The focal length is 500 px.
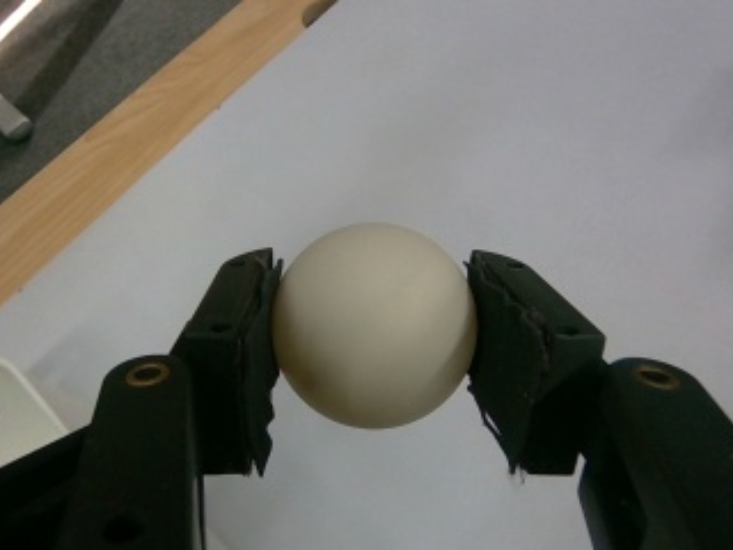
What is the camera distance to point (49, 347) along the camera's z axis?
12.09 inches

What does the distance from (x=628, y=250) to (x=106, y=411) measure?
0.335m

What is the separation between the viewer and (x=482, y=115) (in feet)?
1.245

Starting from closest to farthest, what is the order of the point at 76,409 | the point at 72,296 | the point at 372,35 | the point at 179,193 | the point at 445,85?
the point at 76,409 < the point at 72,296 < the point at 179,193 < the point at 445,85 < the point at 372,35

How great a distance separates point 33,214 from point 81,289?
109 millimetres

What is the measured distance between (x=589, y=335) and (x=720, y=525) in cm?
3.0

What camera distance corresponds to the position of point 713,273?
1.056 ft

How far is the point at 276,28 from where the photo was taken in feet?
1.506

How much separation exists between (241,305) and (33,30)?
5.842 ft

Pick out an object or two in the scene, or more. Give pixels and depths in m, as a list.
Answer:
- cream white ball (372, 328): 0.086 m

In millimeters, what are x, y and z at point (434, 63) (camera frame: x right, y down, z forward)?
(53, -170, 404)

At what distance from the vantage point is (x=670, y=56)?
1.311ft

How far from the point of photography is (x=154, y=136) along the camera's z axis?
1.341 ft

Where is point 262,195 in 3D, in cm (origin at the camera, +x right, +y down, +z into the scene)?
(-7.5, -5.7, 35.3)

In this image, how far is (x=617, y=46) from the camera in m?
0.406

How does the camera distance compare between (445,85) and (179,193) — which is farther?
(445,85)

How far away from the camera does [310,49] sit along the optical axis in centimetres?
41.6

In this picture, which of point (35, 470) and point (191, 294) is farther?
point (191, 294)
